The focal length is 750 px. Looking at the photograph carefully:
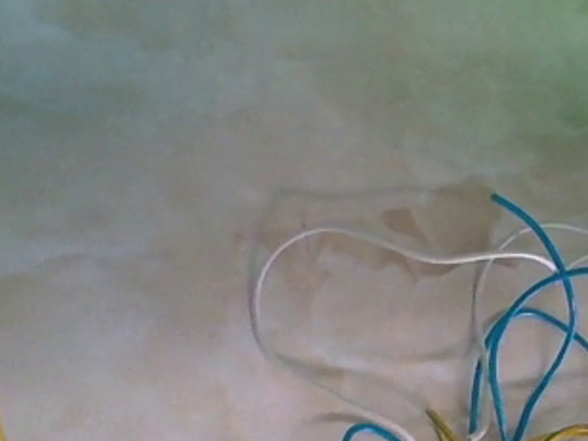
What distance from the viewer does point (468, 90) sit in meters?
0.227

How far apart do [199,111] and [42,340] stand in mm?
67

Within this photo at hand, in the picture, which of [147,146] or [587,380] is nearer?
[147,146]

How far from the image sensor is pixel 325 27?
8.41 inches

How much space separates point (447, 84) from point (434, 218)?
42mm

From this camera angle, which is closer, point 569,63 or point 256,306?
point 256,306

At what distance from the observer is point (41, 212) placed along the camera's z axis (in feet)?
0.594

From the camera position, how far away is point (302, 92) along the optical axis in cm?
20.8

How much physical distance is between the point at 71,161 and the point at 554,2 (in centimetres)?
16.5

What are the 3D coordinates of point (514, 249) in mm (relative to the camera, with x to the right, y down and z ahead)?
(67, 9, 223)

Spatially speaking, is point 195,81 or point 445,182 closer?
point 195,81

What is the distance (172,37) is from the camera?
0.198 metres

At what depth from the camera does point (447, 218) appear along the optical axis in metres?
0.217

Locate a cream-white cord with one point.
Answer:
(356, 235)

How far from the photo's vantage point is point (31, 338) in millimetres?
177

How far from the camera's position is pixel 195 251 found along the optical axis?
0.192 m

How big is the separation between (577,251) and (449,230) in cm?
4.7

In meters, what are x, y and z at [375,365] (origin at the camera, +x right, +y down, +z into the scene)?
(0.022, 0.038, 0.203)
